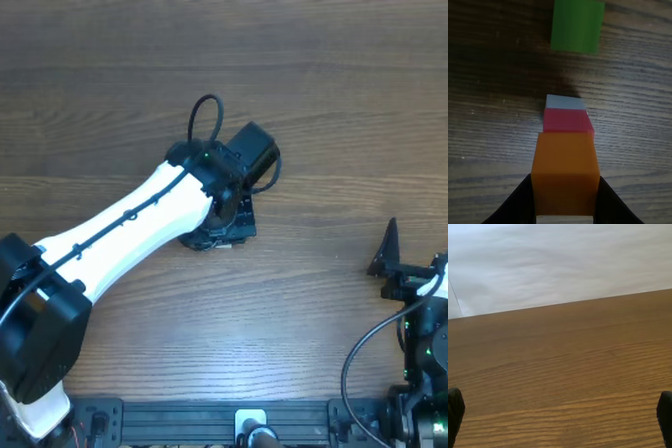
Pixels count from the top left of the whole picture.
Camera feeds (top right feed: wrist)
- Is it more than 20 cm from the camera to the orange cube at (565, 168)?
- No
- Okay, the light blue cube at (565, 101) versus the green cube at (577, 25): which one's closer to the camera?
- The green cube
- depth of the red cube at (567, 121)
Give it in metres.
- 0.112 m
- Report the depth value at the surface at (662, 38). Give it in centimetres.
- 13.7 cm
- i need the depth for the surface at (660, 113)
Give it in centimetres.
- 15.9 cm
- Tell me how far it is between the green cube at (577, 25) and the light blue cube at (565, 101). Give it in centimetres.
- 5.3 cm
